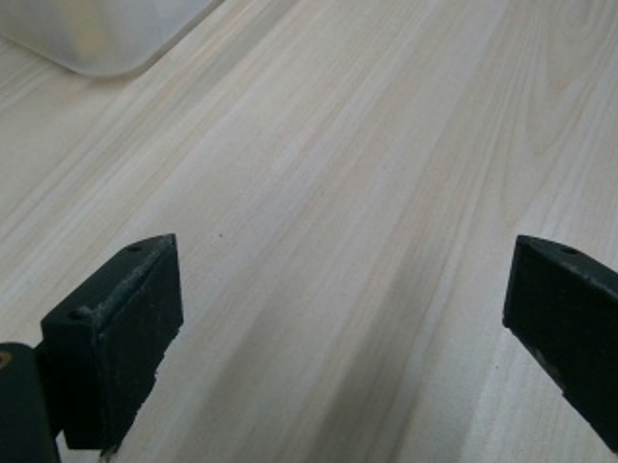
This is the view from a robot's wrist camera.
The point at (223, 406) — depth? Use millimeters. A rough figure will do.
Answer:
122
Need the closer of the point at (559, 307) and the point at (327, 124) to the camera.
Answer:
point at (559, 307)
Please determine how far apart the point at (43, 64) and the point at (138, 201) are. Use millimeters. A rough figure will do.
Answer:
86
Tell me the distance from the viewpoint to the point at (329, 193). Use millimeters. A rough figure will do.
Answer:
158
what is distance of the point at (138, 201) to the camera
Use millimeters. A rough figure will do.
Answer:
152
